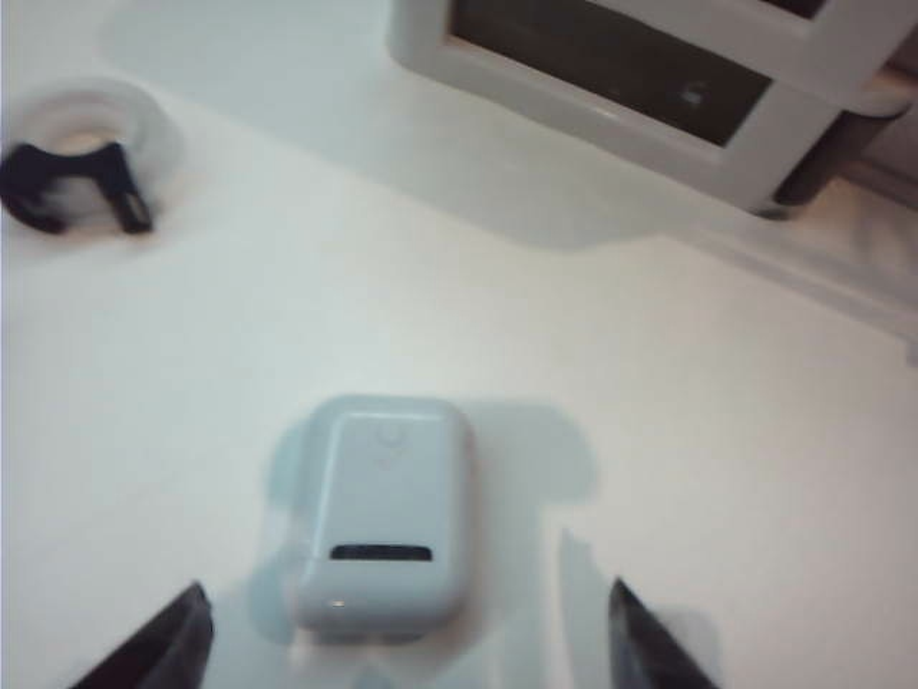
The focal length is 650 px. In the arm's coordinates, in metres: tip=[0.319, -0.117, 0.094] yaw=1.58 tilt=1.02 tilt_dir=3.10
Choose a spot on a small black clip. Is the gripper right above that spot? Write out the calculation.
Small black clip: at (30, 168)
Where the gripper would land: (404, 638)
Offset right in the picture ≈ -0.107 m
Offset up in the picture ≈ 0.111 m
Picture right, in the arm's axes = (cos(yaw), sin(yaw)) = (cos(1.58), sin(1.58)) = (-0.009, 1.000)
Picture up, in the arm's axes = (-sin(yaw), cos(yaw)) = (-1.000, -0.009)
Move = offset right × picture right + offset up × picture up = -0.107 × (-0.009, 1.000) + 0.111 × (-1.000, -0.009) = (-0.110, -0.108) m
Target = tip + move = (0.319, -0.117) + (-0.110, -0.108) = (0.209, -0.225) m
Distance to move = √((-0.110)² + (-0.108)²) = 0.154 m
Lined up (within 0.02 m)? 0.154 ≥ 0.02, so no
